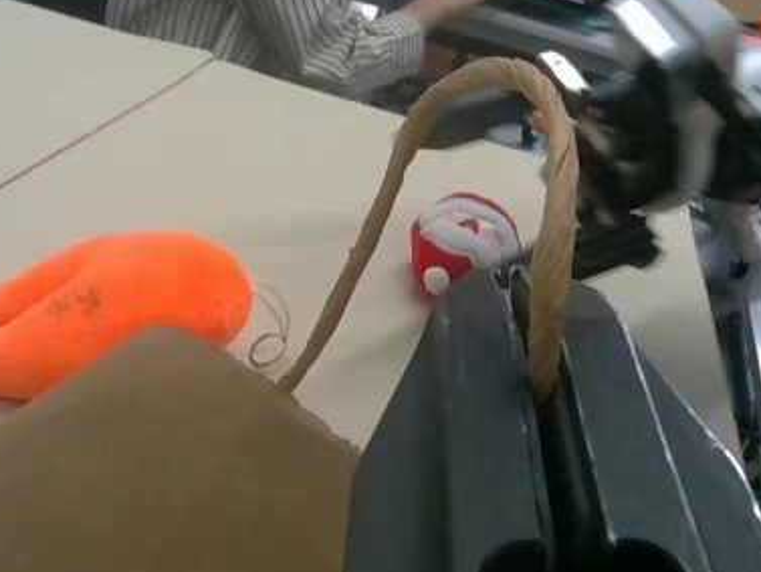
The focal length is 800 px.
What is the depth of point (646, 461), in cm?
6.3
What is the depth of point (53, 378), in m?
0.297
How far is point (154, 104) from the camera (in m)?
0.589
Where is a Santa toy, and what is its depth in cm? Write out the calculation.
Position in the image: (463, 231)
Endpoints: (412, 261), (506, 213)
Span in the image = √((506 - 412)² + (261 - 213)²) = 106 px
Real span ≈ 5.9 cm
Distance from the camera = focal length · real span / span in the image = 800 · 5.9 / 106 = 44.5 cm
